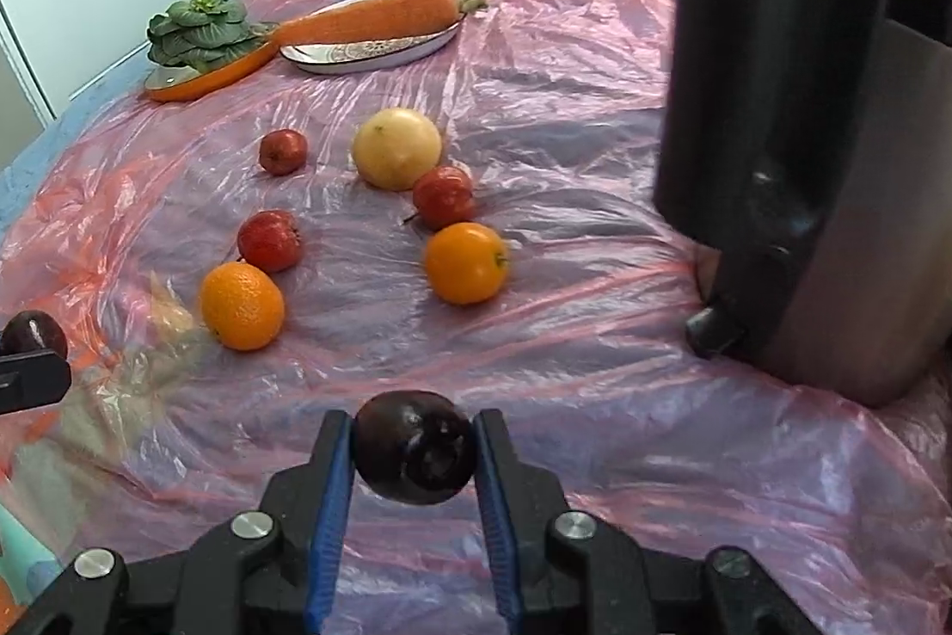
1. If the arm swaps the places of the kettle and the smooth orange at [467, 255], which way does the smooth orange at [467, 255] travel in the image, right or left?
Right.
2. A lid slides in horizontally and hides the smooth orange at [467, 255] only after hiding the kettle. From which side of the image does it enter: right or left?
Right.
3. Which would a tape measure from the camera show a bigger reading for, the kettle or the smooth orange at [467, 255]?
The smooth orange.
